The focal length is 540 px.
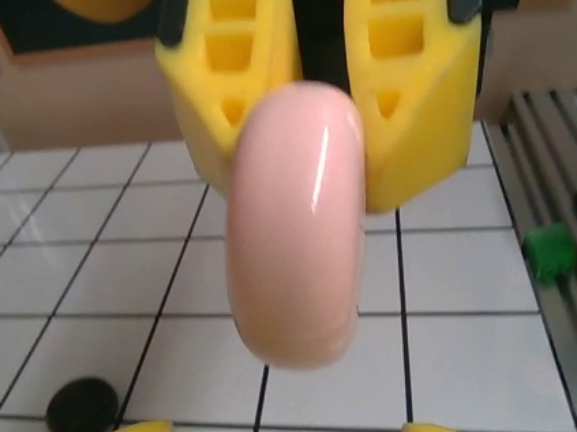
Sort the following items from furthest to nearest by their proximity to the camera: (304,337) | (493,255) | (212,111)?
(493,255), (212,111), (304,337)

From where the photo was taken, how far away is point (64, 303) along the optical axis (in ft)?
1.553

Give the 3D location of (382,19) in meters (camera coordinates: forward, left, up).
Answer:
(0.109, -0.018, 0.038)

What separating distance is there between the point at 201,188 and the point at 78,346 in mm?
227

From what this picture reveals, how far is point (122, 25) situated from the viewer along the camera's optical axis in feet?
2.215

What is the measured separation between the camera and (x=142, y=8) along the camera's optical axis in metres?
0.661

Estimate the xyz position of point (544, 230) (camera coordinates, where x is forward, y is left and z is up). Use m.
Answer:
(0.446, -0.211, -0.013)

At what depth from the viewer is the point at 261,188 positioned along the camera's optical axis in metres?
0.082

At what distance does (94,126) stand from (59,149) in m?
0.077

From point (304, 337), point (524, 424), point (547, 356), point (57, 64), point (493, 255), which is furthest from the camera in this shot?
point (57, 64)

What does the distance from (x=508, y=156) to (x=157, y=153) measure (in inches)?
15.89

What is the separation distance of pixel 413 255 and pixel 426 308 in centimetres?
6.1

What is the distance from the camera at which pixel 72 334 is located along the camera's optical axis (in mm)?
441

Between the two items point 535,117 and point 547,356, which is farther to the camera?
point 535,117

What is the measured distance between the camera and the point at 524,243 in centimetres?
45.0

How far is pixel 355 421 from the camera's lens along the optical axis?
0.344m

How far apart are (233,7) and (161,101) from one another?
638 mm

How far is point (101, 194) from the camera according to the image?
61.2 cm

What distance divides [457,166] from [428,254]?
13.95 inches

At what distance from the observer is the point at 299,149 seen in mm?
84

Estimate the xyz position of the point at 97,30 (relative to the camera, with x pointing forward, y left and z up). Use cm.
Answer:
(68.2, 23.8, 23.0)

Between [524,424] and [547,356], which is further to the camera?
[547,356]

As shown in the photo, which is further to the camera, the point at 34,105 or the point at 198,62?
the point at 34,105
